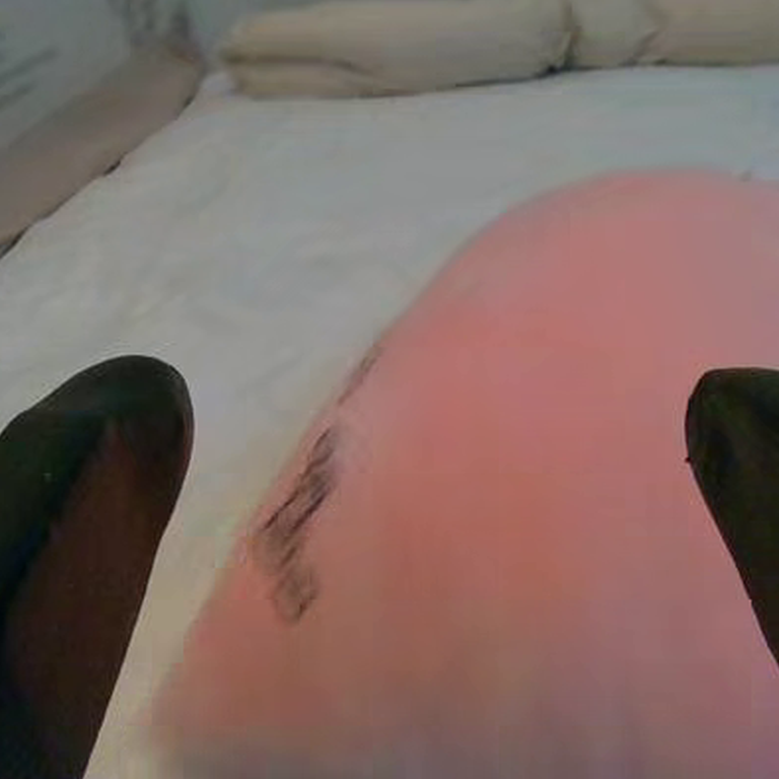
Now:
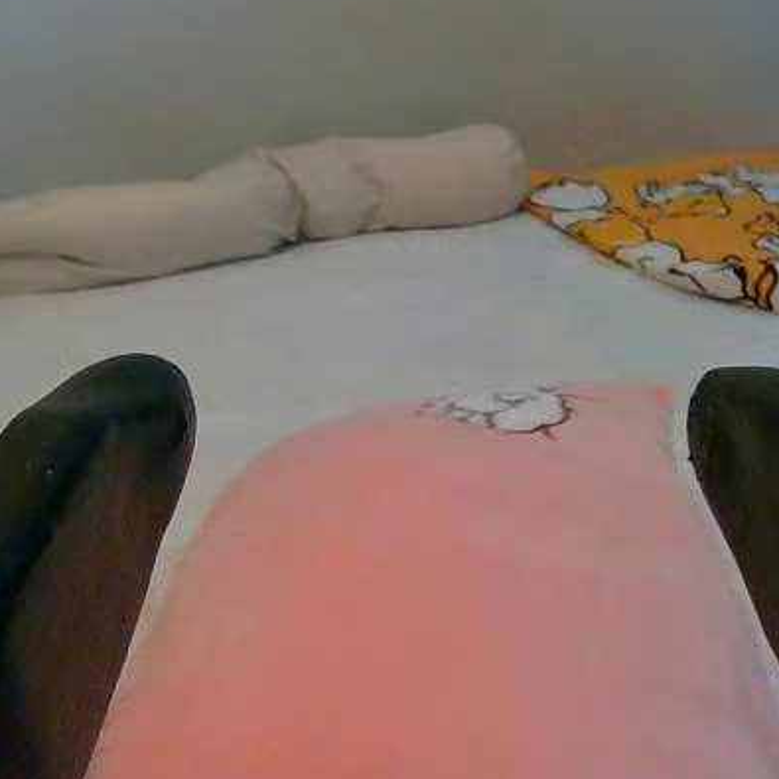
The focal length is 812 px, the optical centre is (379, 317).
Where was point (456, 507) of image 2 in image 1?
[699, 224]
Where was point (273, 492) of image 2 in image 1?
[528, 211]
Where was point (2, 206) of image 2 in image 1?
[294, 14]
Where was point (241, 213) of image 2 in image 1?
[512, 35]
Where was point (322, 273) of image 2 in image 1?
[586, 98]
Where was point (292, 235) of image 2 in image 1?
[559, 62]
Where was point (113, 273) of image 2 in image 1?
[385, 84]
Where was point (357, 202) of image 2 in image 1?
[633, 32]
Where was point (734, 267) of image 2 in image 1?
out of view
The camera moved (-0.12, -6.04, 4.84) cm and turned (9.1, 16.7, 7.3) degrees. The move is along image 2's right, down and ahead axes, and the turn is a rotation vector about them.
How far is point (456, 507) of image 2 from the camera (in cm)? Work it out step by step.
In image 1: (699, 224)
Lens distortion: small
Corrected for the turn = (699, 224) rotated by (-9.1, -16.7, -7.3) degrees = (441, 333)
Parallax in y = 333 - 507 = -174 px
Pixels from centre = 333 - 317 = 16 px
Depth = (focal length * move down - pixels from centre * move ahead) / parallax = (812 * (-6.04) - 16 * 4.84) / (-174) = (-4904.48 - 77.44) / (-174) = -4981.92 / (-174) = 28.6 cm
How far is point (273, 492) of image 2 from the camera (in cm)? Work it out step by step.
In image 1: (528, 211)
Lens distortion: small
Corrected for the turn = (528, 211) rotated by (-9.1, -16.7, -7.3) degrees = (283, 339)
Parallax in y = 339 - 492 = -153 px
Pixels from centre = 339 - 317 = 22 px
Depth = (focal length * move down - pixels from centre * move ahead) / parallax = (812 * (-6.04) - 22 * 4.84) / (-153) = (-4904.48 - 106.48) / (-153) = -5010.96 / (-153) = 32.8 cm
